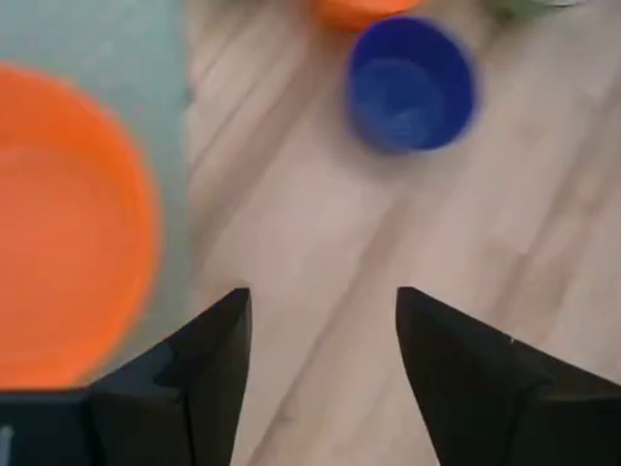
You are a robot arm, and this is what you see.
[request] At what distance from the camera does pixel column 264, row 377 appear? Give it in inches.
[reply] Somewhere near 12.9 inches.
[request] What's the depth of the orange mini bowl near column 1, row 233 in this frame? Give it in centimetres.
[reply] The camera is 16.9 centimetres from the orange mini bowl near column 1, row 233.
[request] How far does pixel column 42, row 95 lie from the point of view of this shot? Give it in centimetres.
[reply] About 14.6 centimetres from the camera.
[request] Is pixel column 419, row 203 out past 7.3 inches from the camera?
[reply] yes
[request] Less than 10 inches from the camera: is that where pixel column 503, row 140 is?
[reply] no
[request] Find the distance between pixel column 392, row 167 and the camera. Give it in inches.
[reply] Roughly 15.0 inches.
